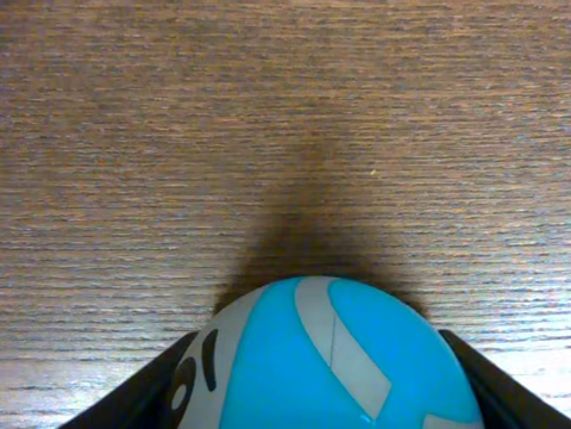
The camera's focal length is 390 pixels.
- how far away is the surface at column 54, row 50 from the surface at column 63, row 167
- 1.2 inches
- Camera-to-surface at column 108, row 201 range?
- 4.2 inches
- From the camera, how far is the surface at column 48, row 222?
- 4.3 inches
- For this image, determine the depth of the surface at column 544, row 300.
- 3.8 inches
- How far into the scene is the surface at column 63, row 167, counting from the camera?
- 4.2 inches
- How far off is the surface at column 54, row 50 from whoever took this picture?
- 4.1 inches
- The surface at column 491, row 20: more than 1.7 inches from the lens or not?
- yes
